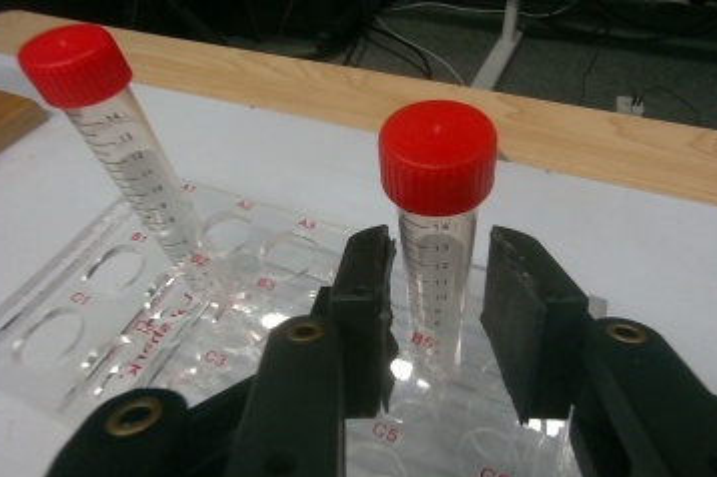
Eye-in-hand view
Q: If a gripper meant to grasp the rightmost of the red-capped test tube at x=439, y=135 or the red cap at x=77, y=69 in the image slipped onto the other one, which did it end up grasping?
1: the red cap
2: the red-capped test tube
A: 1
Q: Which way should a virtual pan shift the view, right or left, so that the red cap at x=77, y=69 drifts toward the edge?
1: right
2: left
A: 1
